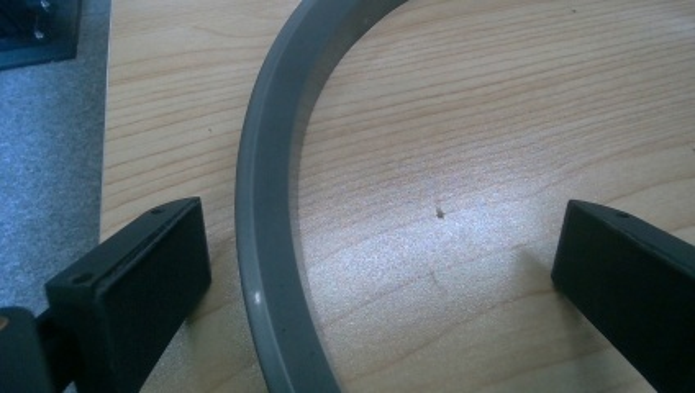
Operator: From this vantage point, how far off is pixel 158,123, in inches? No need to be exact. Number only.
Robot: 5
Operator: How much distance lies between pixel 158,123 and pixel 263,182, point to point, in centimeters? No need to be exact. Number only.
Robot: 6
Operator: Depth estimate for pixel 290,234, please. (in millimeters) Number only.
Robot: 84
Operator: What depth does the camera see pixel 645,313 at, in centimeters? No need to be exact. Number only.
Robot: 6
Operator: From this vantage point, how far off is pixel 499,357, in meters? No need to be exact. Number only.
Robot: 0.09
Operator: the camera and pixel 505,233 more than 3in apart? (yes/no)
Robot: Yes.
